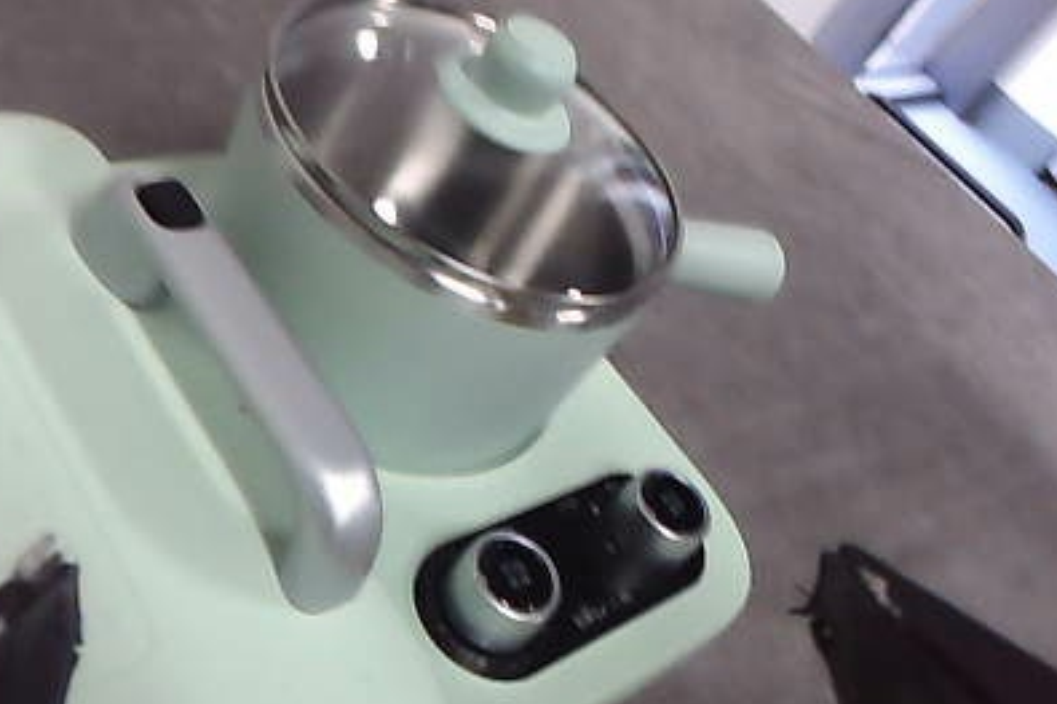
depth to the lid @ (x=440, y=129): 15.4 inches.
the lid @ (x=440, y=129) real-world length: 6.1 inches.
